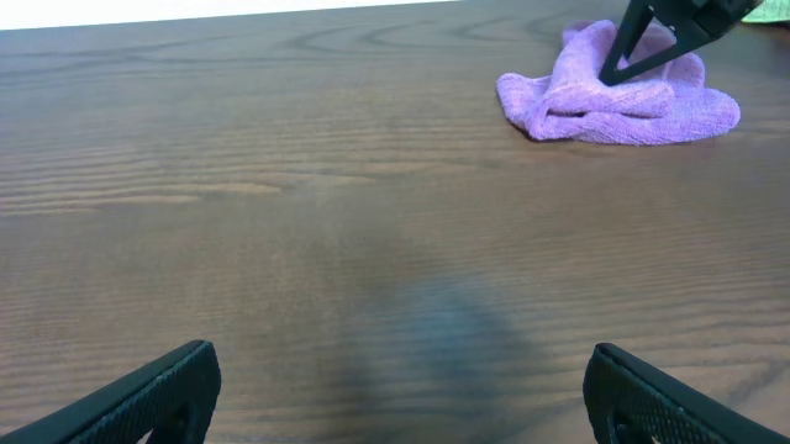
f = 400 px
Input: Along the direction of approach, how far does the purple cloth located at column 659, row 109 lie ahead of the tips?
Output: 274 millimeters
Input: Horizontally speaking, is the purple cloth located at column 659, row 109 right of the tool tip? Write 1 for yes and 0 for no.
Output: 1
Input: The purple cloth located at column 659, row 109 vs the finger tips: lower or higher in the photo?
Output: higher
